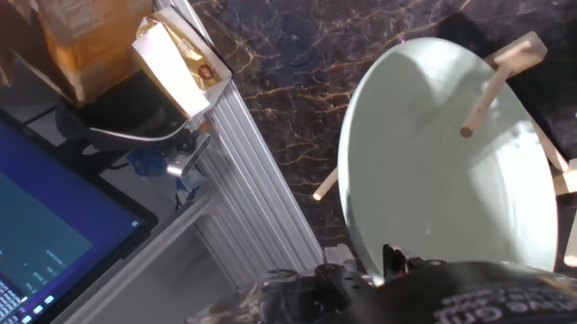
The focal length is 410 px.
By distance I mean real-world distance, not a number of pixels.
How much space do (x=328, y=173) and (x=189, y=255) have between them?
0.791 meters

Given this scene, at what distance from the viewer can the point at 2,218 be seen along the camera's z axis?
531 millimetres

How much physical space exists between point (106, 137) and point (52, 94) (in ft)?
0.411

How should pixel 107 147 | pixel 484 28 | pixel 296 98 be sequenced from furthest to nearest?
pixel 107 147 → pixel 296 98 → pixel 484 28

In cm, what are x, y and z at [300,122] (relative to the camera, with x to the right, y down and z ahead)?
(0.8, -5.3, 51.4)

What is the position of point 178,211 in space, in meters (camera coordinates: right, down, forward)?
(-0.229, 0.093, 0.805)

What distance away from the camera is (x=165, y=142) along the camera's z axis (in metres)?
0.552

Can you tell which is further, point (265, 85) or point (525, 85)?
point (265, 85)

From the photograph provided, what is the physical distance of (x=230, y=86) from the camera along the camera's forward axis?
0.558m

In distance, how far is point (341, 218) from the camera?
1.941 feet

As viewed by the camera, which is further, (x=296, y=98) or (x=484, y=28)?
(x=296, y=98)

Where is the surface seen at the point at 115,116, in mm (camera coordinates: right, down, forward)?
(-254, -69, 583)

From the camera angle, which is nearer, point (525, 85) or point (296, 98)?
point (525, 85)

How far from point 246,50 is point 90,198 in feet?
0.958

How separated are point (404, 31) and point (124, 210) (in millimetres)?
409

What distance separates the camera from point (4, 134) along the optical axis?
628mm

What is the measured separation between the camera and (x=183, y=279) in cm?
119.4

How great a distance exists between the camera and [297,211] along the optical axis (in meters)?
0.652

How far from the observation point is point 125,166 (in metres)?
0.811

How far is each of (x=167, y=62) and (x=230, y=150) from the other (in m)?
0.193

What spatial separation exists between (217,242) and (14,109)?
0.482 meters

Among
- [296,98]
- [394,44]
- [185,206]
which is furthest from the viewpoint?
[185,206]

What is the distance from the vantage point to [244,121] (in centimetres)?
58.8
